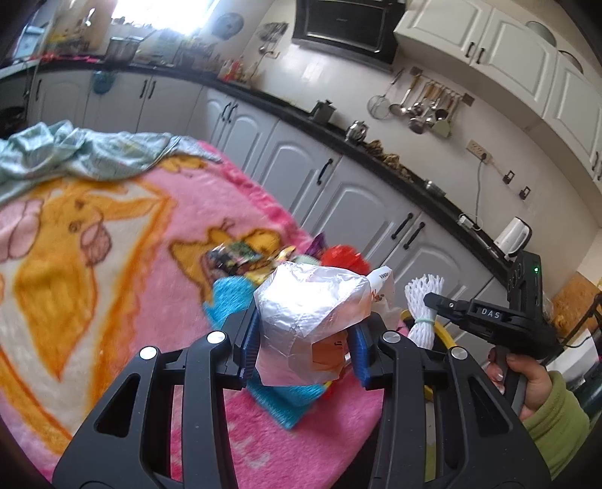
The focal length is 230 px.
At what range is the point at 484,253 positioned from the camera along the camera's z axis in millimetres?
650

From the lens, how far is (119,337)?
0.156m

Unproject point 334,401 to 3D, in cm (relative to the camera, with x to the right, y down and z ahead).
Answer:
(3.8, 18.5, 21.5)

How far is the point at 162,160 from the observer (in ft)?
1.491

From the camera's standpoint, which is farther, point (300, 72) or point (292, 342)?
point (300, 72)

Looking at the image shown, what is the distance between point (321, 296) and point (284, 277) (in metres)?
0.023

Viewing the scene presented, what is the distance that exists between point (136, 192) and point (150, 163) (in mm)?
118

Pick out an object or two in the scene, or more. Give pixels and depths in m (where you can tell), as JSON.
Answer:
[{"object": "crumpled wrapper", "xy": [307, 305], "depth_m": 0.096}, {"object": "colourful snack packet", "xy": [233, 258], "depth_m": 0.309}, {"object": "pink blanket", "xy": [131, 233], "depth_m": 0.259}, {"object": "pale green cloth", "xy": [75, 150]}, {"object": "white foam net", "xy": [418, 302]}]

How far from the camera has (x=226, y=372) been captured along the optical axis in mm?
65

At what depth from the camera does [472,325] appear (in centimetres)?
23.3

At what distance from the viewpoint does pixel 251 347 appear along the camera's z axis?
0.272 ft

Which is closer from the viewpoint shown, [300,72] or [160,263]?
[160,263]

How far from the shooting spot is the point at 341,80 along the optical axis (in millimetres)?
1346

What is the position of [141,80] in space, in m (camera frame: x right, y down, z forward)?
(-1.005, -1.000, 0.931)

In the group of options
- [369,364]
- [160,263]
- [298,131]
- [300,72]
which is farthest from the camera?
[300,72]

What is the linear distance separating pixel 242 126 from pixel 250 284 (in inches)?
47.71

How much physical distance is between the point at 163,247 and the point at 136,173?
0.215 metres

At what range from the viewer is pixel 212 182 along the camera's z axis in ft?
1.579
